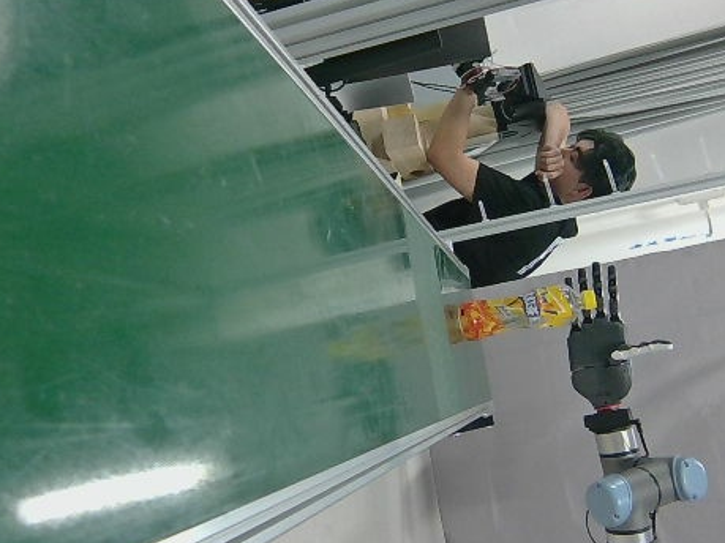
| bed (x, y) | not in view |
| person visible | yes |
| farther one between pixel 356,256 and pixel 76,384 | pixel 356,256 |
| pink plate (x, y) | can't see any pink plate |
